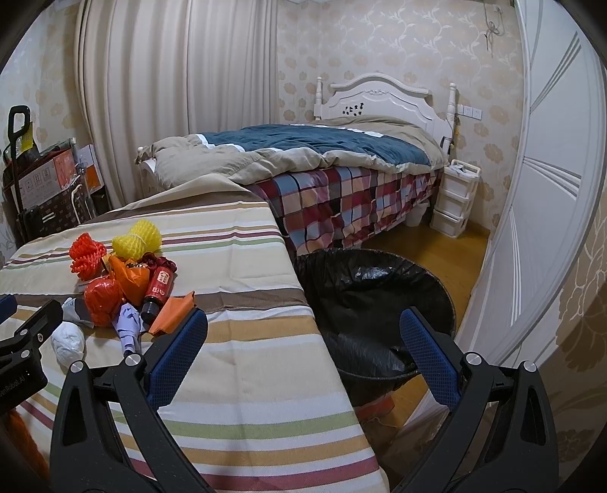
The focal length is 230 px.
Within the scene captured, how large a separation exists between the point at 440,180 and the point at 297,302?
179.1 centimetres

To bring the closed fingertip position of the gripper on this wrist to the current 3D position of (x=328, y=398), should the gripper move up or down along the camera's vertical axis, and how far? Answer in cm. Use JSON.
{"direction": "down", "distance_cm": 7.5}

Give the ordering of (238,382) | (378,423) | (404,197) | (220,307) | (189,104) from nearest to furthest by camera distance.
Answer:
(238,382), (220,307), (378,423), (404,197), (189,104)

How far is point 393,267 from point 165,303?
1.230 ft

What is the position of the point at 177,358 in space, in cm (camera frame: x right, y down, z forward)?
(-5.0, 4.5, 7.4)

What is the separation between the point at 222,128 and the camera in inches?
78.76

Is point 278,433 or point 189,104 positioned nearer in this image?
point 278,433

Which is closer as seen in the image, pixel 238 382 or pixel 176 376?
pixel 176 376

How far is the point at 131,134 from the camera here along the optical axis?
136.3 centimetres

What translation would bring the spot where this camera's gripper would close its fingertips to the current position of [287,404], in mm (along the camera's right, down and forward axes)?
(-13, 77, 9)

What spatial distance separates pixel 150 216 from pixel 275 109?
243.8 cm

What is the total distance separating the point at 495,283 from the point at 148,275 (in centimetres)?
88.5

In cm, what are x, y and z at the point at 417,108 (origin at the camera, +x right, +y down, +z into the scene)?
(100.2, -120.9, 164.7)

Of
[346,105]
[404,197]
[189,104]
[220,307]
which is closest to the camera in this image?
[220,307]

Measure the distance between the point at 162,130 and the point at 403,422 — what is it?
2.430m

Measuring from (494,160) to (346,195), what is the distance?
1.589 meters

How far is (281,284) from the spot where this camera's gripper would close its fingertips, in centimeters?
12.0

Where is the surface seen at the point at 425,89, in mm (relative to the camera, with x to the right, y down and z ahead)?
(1059, -1351, 1503)

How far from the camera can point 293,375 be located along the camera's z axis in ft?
0.522

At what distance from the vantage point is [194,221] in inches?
14.58

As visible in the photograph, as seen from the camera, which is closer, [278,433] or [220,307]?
[278,433]

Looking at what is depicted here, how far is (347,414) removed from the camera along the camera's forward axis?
0.432 ft

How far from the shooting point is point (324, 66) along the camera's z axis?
214.0 centimetres

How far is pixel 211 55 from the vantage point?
4.898ft

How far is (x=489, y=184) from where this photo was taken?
1469 mm

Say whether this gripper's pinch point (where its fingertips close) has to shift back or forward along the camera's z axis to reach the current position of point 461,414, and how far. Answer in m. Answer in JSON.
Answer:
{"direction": "back", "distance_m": 0.090}

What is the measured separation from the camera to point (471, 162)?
59.91 inches
